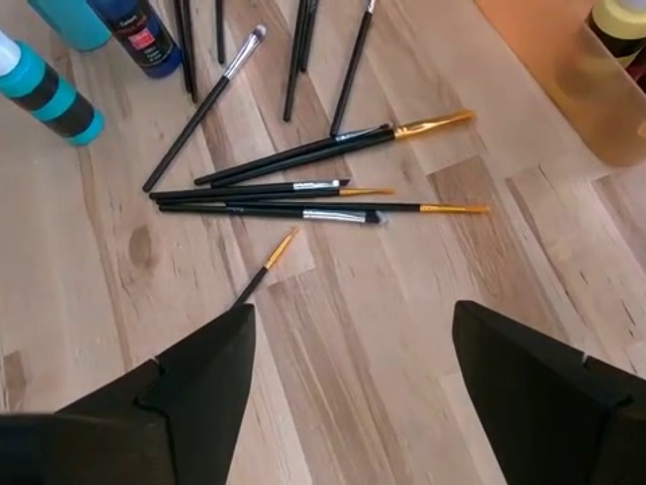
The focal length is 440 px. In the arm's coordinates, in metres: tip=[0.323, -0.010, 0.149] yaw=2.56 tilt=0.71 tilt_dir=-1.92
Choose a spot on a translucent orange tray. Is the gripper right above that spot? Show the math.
Translucent orange tray: pixel (625, 128)
Where the gripper would land: (392, 359)
Gap right in the picture ≈ 0.134 m
Gap up in the picture ≈ 0.119 m
Picture right, in the arm's axes = (cos(yaw), sin(yaw)) = (cos(2.56), sin(2.56)) = (-0.836, 0.549)
Picture up, in the arm's axes = (-sin(yaw), cos(yaw)) = (-0.549, -0.836)
Move = gap right × picture right + gap up × picture up = 0.134 × (-0.836, 0.549) + 0.119 × (-0.549, -0.836) = (-0.177, -0.026) m
Target = tip + move = (0.323, -0.010) + (-0.177, -0.026) = (0.146, -0.036) m
Distance to move = √((-0.177)² + (-0.026)²) = 0.179 m
Lined up (within 0.02 m)? 0.179 ≥ 0.02, so no
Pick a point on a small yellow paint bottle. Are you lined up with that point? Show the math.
Small yellow paint bottle: pixel (625, 20)
Where the gripper would land: (392, 359)
Gap right in the picture ≈ 0.126 m
Gap up in the picture ≈ 0.157 m
Picture right, in the arm's axes = (cos(yaw), sin(yaw)) = (cos(2.56), sin(2.56)) = (-0.836, 0.549)
Picture up, in the arm's axes = (-sin(yaw), cos(yaw)) = (-0.549, -0.836)
Move = gap right × picture right + gap up × picture up = 0.126 × (-0.836, 0.549) + 0.157 × (-0.549, -0.836) = (-0.192, -0.062) m
Target = tip + move = (0.323, -0.010) + (-0.192, -0.062) = (0.131, -0.072) m
Distance to move = √((-0.192)² + (-0.062)²) = 0.202 m
Lined up (within 0.02 m)? 0.202 ≥ 0.02, so no
